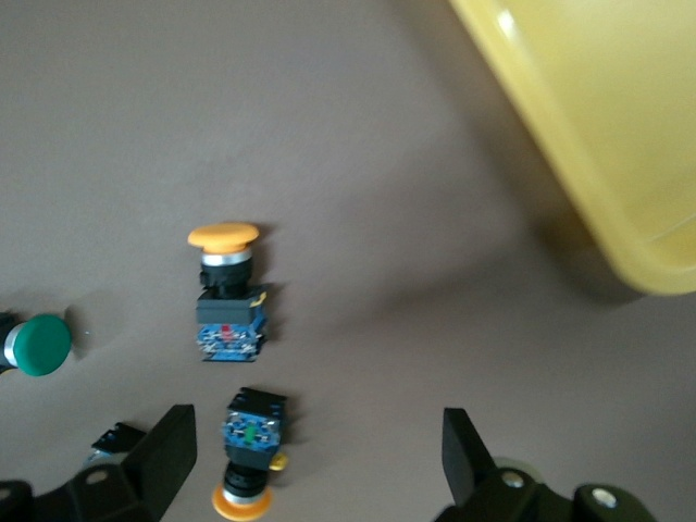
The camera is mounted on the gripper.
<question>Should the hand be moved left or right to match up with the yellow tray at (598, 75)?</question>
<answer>right</answer>
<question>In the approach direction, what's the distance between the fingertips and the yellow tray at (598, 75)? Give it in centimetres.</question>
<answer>8.0 cm</answer>
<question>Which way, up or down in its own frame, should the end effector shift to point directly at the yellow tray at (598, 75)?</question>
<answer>up</answer>
